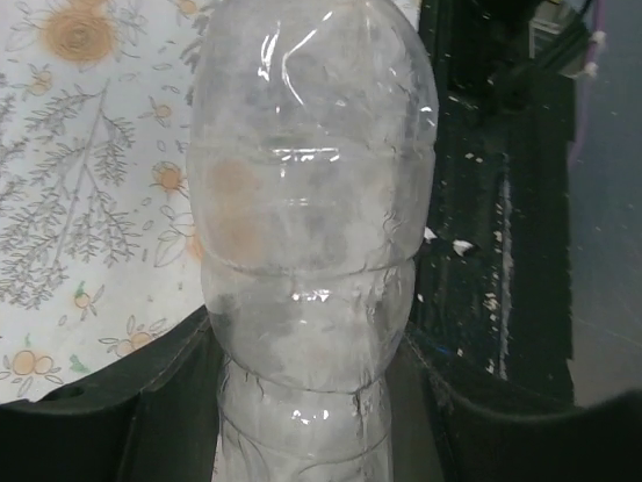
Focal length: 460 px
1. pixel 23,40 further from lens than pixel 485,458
Yes
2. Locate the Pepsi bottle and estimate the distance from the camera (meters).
Can't see any Pepsi bottle
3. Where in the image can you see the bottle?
305,252
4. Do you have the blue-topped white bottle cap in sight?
No
